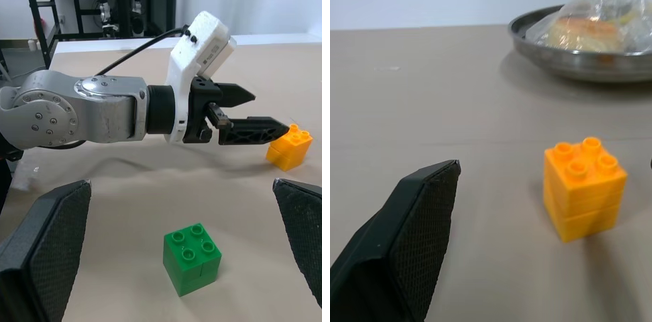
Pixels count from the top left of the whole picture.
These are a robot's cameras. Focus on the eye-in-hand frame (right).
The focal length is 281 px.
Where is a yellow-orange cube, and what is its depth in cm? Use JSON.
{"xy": [583, 188], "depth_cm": 12.3}
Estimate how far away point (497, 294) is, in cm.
11.6
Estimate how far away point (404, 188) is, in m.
0.072
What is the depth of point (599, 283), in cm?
12.3
